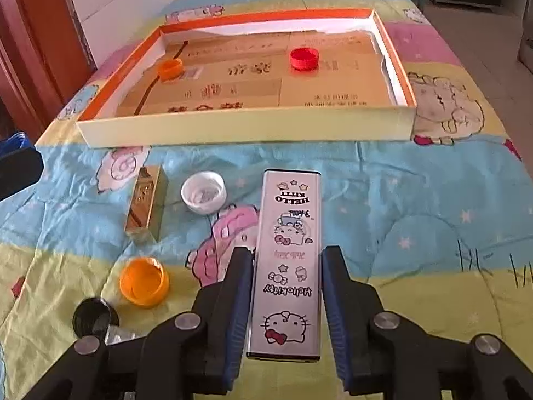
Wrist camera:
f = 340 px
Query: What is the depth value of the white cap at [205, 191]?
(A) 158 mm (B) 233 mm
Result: B
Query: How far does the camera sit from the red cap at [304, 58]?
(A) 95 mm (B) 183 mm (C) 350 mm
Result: C
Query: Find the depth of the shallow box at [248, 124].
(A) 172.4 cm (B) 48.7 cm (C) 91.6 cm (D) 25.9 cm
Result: D
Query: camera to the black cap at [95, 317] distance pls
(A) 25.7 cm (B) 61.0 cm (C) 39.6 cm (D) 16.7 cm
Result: D
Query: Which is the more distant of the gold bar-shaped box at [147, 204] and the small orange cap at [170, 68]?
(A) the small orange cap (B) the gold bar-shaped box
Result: A
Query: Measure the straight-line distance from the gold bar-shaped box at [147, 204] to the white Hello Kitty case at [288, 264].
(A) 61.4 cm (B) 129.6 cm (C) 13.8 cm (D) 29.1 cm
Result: C
